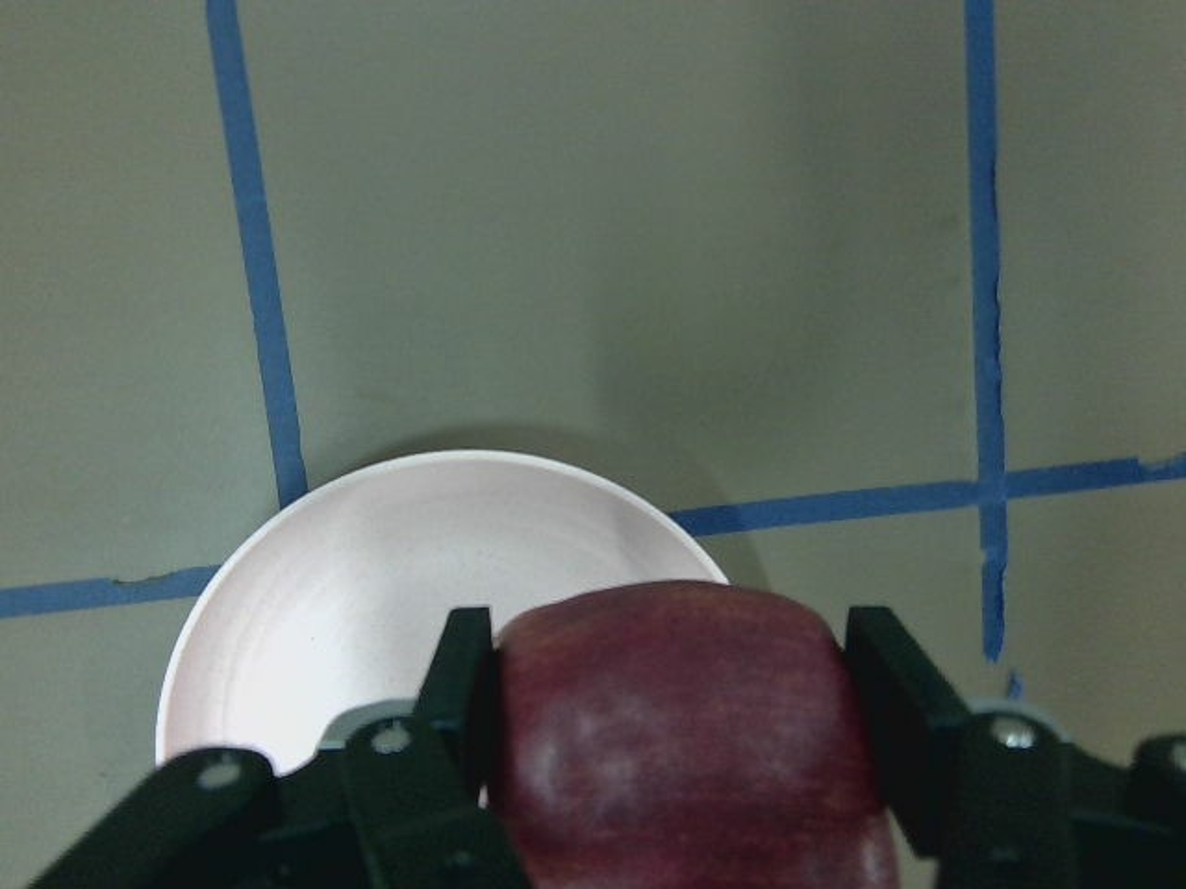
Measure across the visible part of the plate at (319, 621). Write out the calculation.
Physical span ≈ 15.5 cm
Edges: (162, 692), (623, 489)
Span in the image = √((623 - 162)² + (692 - 489)²) = 504 px
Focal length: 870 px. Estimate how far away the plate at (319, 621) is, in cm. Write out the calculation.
Distance from the camera = focal length × physical span / span in the image = 870 × 15.5 / 504 = 26.8 cm
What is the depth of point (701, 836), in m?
0.130
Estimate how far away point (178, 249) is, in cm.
27.6
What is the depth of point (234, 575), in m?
0.265
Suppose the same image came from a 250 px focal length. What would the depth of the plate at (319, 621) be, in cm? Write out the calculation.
Distance from the camera = focal length × physical span / span in the image = 250 × 15.5 / 504 = 7.7 cm
